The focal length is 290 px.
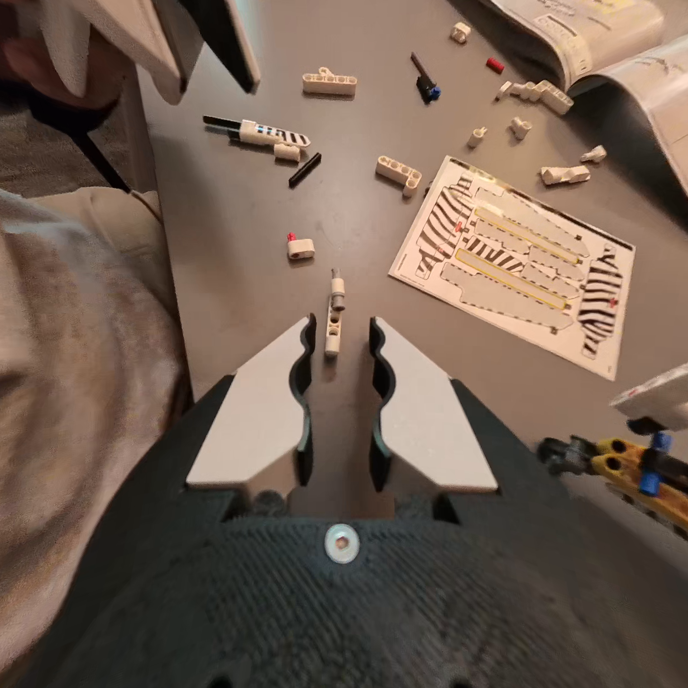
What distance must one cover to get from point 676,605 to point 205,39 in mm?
317

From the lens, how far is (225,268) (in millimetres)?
168

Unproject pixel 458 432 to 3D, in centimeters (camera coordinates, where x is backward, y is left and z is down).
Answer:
(-7.5, -3.0, 2.3)

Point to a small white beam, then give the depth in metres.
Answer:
[332, 333], 0.159 metres

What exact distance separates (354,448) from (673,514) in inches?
4.86

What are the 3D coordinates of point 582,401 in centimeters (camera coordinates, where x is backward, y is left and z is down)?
(-16.3, -13.5, 3.3)

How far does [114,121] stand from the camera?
1060 millimetres

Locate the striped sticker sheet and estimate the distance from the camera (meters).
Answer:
[517, 260], 0.186 meters

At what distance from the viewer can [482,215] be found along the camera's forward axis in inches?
7.54

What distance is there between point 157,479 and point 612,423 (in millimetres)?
215

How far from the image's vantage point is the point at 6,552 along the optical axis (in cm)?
11.3

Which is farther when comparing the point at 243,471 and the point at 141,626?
the point at 243,471

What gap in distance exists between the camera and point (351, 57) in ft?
0.758

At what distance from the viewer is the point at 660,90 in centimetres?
20.6

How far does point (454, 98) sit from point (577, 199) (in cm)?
12.2

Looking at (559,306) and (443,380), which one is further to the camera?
(559,306)

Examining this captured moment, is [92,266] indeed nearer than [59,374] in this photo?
No

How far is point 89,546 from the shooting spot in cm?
5.3

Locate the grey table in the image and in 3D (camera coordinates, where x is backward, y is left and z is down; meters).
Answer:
[230,223], at (-0.177, 0.069, -0.074)

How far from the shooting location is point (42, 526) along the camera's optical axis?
12.1cm
